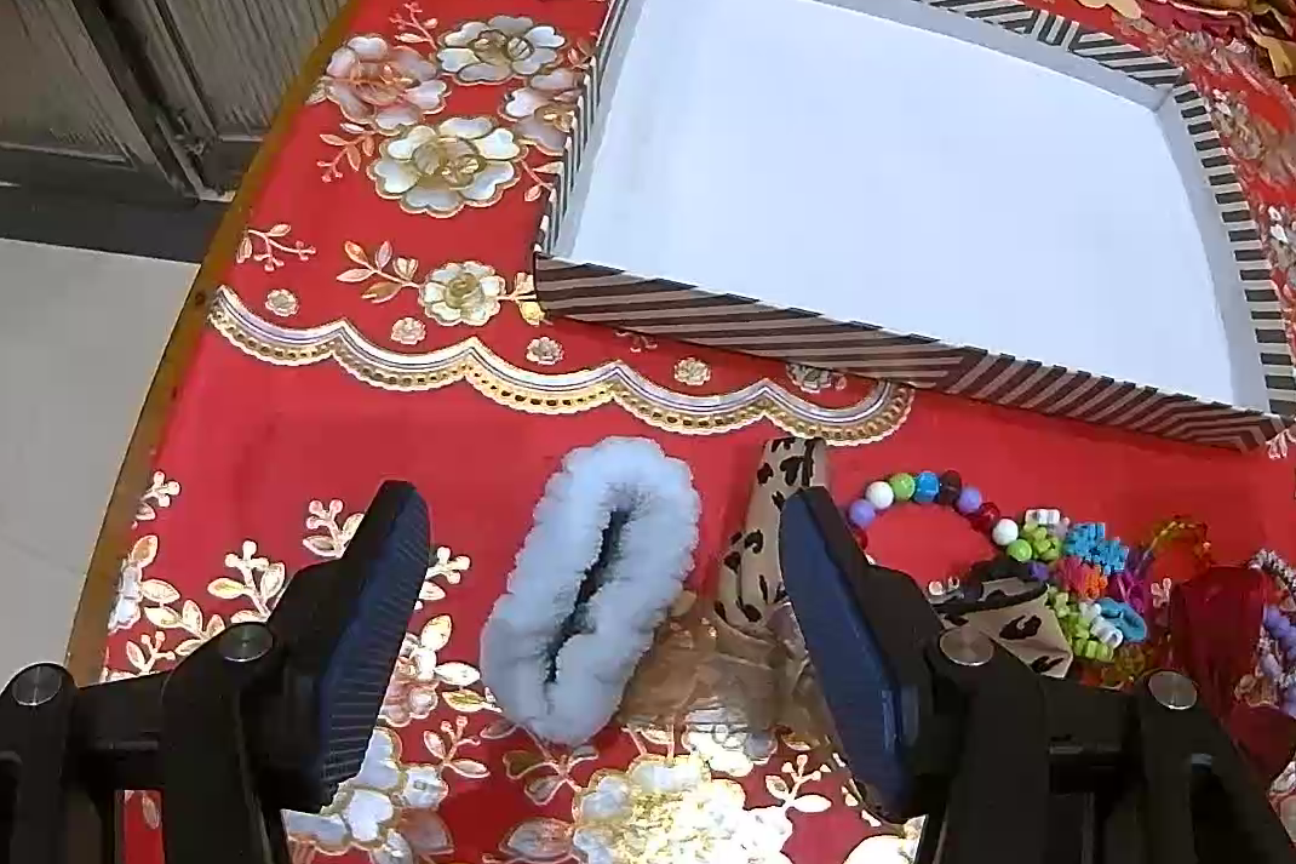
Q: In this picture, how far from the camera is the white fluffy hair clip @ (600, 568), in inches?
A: 7.5 in.
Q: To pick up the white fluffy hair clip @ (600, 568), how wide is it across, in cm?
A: 4.0 cm.
